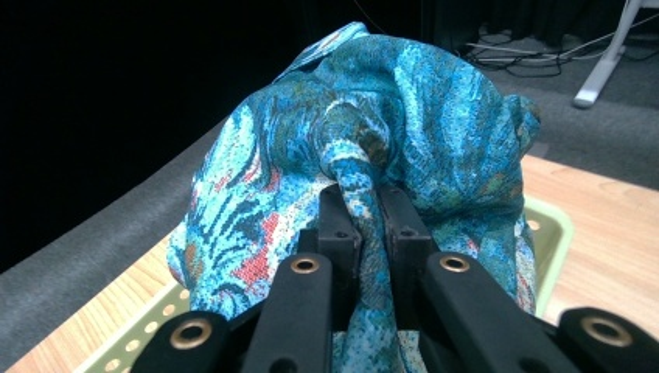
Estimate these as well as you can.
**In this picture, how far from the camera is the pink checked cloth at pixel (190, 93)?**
Can't see any pink checked cloth

**Where in the image do you see the cloth, and how far from the camera (in metres)?**
(373, 132), 0.10 meters

**Which sits further from the lens, the spot at (513, 90) or the spot at (386, 168)?**
The spot at (513, 90)

**Estimate how far from the lens the spot at (552, 109) is.**
1.41 meters

